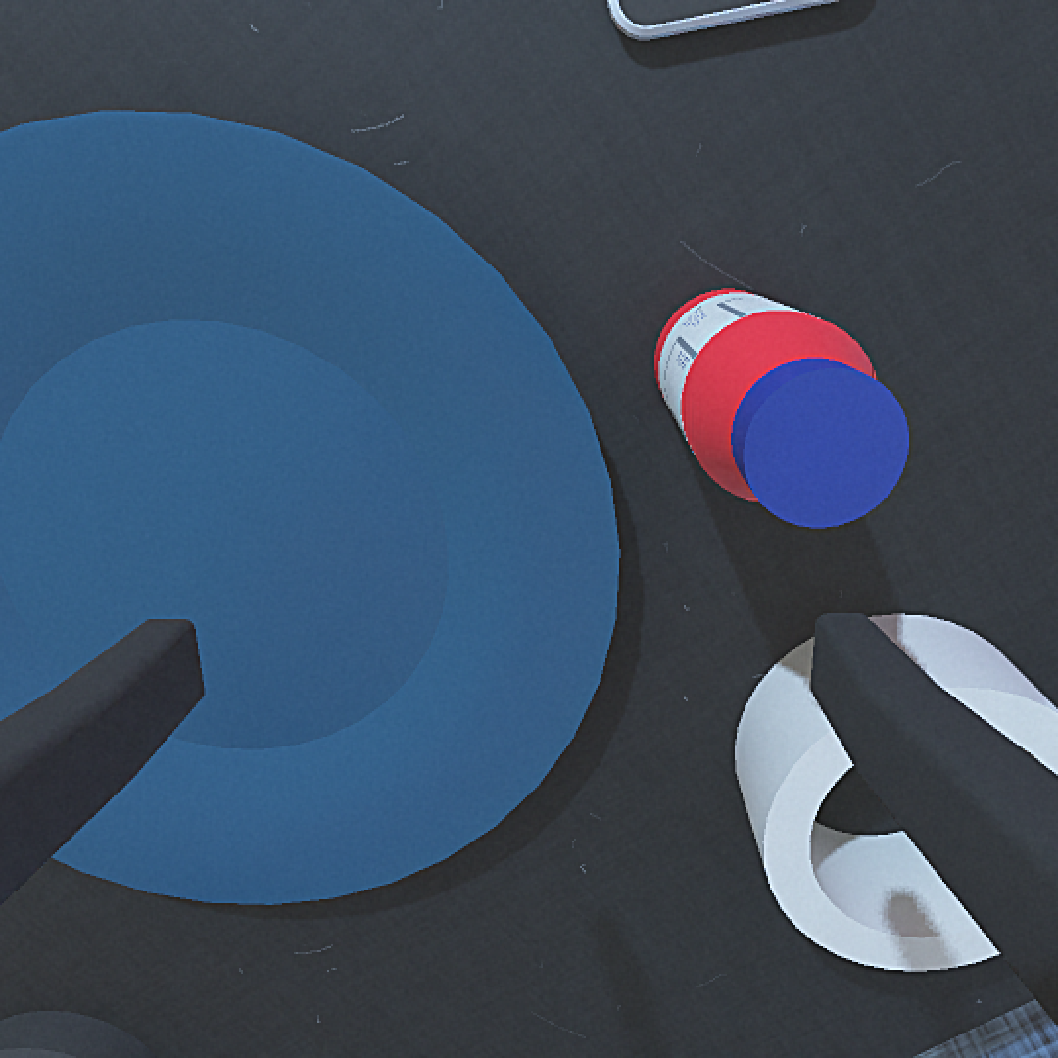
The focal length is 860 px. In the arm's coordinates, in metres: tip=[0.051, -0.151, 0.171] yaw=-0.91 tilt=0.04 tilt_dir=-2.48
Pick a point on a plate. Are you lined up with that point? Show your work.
Plate: at (230, 479)
Where the gripper would land: (536, 439)
Offset right in the picture ≈ -0.097 m
Offset up in the picture ≈ -0.014 m
Picture right, in the arm's axes = (cos(yaw), sin(yaw)) = (cos(-0.91), sin(-0.91)) = (0.614, -0.790)
Picture up, in the arm's axes = (-sin(yaw), cos(yaw)) = (0.790, 0.614)
Move = offset right × picture right + offset up × picture up = -0.097 × (0.614, -0.790) + (-0.014) × (0.790, 0.614) = (-0.071, 0.068) m
Target = tip + move = (0.051, -0.151) + (-0.071, 0.068) = (-0.020, -0.083) m
Distance to move = √((-0.071)² + 0.068²) = 0.098 m
Lined up (within 0.02 m)? 0.098 ≥ 0.02, so no
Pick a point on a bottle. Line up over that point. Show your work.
Bottle: at (780, 408)
Where the gripper would land: (536, 439)
Offset right in the picture ≈ 0.048 m
Offset up in the picture ≈ 0.029 m
Picture right, in the arm's axes = (cos(yaw), sin(yaw)) = (cos(-0.91), sin(-0.91)) = (0.614, -0.790)
Picture up, in the arm's axes = (-sin(yaw), cos(yaw)) = (0.790, 0.614)
Move = offset right × picture right + offset up × picture up = 0.048 × (0.614, -0.790) + 0.029 × (0.790, 0.614) = (0.052, -0.020) m
Target = tip + move = (0.051, -0.151) + (0.052, -0.020) = (0.103, -0.171) m
Distance to move = √(0.052² + (-0.020)²) = 0.056 m
Lined up already (within 0.02 m)? 0.056 ≥ 0.02, so no
